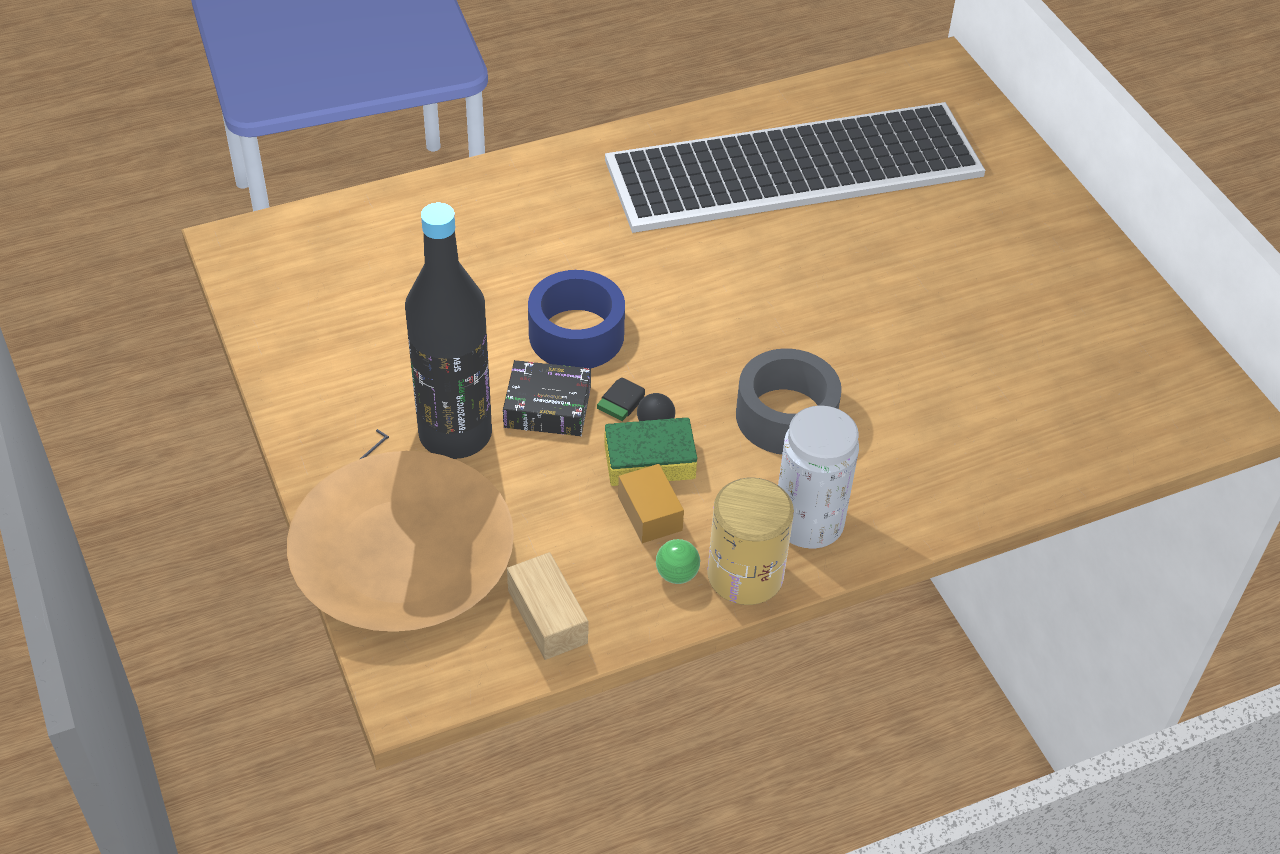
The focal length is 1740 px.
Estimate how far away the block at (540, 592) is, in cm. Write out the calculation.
Physical size ≈ 9.5 cm
Endpoints: (524, 561), (571, 649)
Apparent size = √((571 − 524)² + (649 − 561)²) = 100 px
Depth = focal length × physical size / apparent size = 1740 × 9.5 / 100 = 165.3 cm
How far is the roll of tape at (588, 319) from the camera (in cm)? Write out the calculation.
Physical size ≈ 10.1 cm
Endpoints: (528, 319), (624, 319)
Apparent size = 624 − 528 = 96 px
Depth = focal length × physical size / apparent size = 1740 × 10.1 / 96 = 183.1 cm
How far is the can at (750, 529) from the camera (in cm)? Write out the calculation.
Physical size ≈ 12.5 cm
Endpoints: (742, 604), (757, 478)
Apparent size = √((757 − 742)² + (604 − 478)²) = 127 px
Depth = focal length × physical size / apparent size = 1740 × 12.5 / 127 = 171.3 cm
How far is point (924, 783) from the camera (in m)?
2.569
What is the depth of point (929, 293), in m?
1.944
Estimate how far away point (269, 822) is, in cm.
249.8
